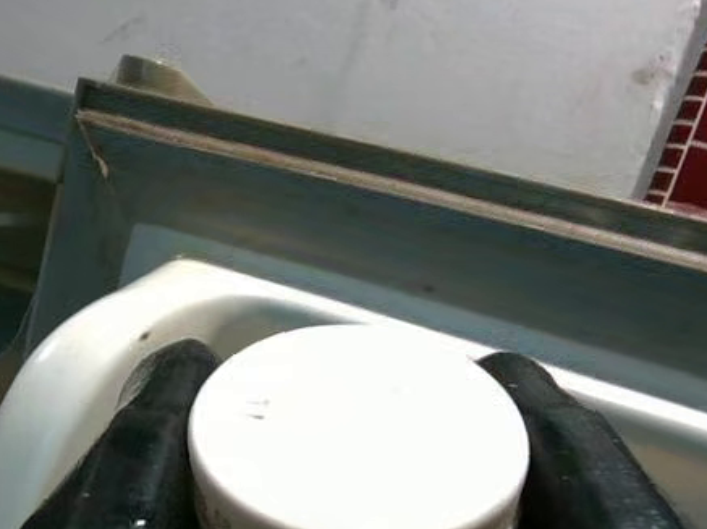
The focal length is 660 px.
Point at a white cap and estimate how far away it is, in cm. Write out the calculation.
Location: (361, 455)
Edges: (196, 490), (520, 490)
Size in pixels = 520 - 196 = 324 px
True size ≈ 3.3 cm
Distance = focal length * true size / size in pixels = 660 * 3.3 / 324 = 6.7 cm
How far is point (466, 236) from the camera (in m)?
0.162
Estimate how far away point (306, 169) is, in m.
0.169
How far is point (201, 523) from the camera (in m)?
0.069
